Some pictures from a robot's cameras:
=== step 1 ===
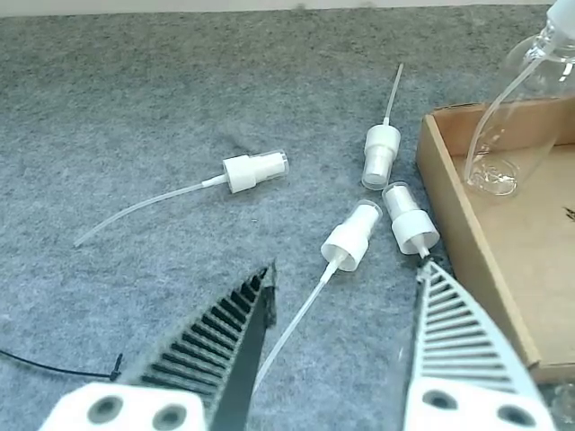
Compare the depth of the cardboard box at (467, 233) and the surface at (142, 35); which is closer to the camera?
The cardboard box at (467, 233)

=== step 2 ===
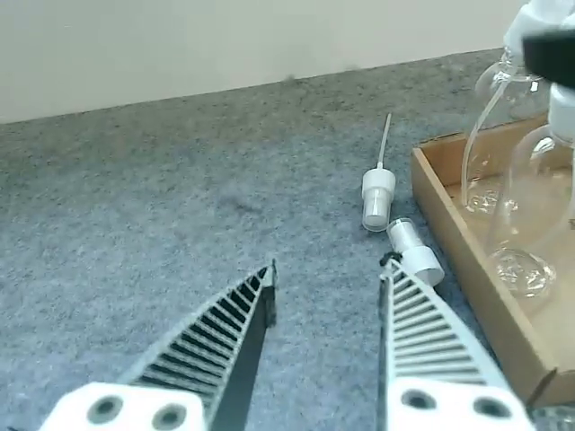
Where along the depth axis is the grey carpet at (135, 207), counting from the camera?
12.9 inches

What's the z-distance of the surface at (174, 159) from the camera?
14.3 inches

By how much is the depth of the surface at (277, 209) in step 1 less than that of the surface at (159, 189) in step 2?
2.9 inches

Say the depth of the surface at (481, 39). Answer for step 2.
15.7 inches

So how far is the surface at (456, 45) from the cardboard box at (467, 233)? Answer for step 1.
8.7 inches

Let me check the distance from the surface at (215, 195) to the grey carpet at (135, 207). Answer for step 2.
2.6 inches

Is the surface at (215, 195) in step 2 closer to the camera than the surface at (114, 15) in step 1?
Yes

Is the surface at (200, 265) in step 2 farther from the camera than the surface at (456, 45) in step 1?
No

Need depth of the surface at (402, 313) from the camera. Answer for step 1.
8.7 inches

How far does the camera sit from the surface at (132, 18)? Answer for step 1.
16.1 inches

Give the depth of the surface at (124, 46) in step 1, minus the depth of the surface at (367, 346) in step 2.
6.6 inches

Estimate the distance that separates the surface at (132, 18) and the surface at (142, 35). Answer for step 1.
1.4 inches

